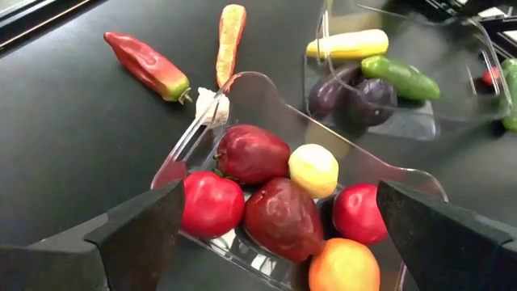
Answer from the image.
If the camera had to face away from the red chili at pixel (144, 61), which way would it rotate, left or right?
right
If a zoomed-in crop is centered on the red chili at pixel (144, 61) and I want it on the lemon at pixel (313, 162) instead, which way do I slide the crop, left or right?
right
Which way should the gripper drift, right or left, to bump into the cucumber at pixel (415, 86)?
right
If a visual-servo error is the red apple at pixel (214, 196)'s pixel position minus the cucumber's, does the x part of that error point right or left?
left
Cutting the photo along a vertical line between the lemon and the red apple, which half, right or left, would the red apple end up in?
left
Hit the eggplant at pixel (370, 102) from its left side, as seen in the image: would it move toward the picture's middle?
no
